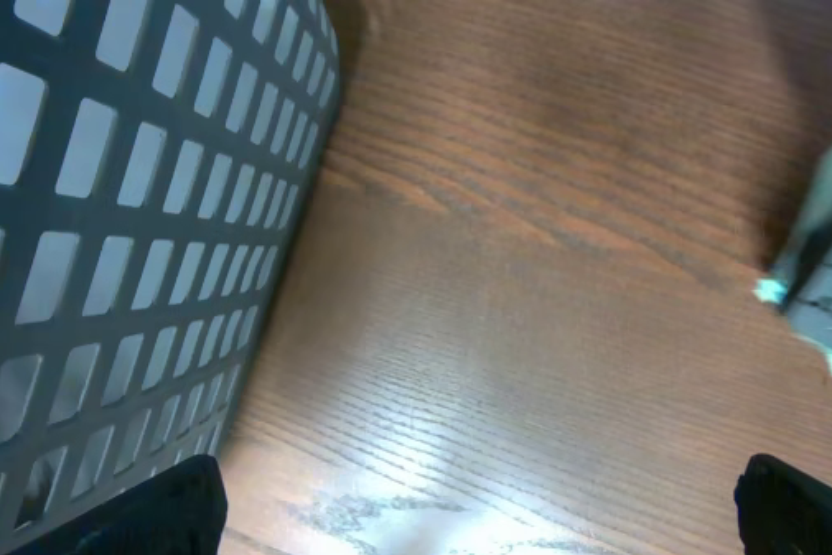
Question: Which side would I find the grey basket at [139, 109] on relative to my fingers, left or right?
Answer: Left

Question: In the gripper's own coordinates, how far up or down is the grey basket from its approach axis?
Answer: Up: 2.1 in

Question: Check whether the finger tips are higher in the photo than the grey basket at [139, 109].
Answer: No

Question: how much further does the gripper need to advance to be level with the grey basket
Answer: 3.8 in

